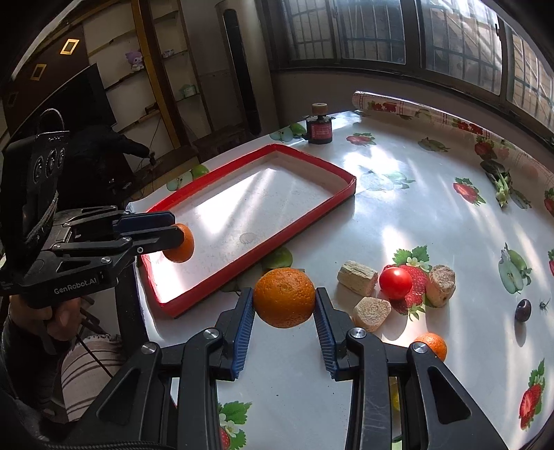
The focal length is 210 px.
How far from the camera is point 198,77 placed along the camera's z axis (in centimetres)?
143.7

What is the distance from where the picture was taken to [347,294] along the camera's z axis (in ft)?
0.667

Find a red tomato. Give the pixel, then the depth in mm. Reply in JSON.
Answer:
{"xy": [395, 283], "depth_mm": 177}

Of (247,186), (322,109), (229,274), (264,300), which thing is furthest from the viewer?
(322,109)

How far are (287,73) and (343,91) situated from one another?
662mm

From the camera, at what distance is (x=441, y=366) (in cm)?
5.1

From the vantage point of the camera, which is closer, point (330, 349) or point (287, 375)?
point (330, 349)

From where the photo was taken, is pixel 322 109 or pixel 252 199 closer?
pixel 252 199

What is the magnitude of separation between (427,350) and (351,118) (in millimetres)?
643

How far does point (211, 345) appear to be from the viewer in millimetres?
72

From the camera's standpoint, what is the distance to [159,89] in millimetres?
1345

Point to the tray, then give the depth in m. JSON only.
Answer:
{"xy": [310, 218], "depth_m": 0.256}

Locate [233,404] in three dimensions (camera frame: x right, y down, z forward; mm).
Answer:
(-43, 146, 143)

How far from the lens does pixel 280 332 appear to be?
0.188m

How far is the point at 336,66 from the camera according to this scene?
1.268 meters

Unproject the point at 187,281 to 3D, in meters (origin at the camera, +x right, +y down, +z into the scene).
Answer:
(-0.116, 0.053, 0.238)

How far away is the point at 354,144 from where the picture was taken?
16.74 inches

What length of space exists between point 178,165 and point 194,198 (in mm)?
1532

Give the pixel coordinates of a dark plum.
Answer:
(522, 310)

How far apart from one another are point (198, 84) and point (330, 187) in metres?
1.983
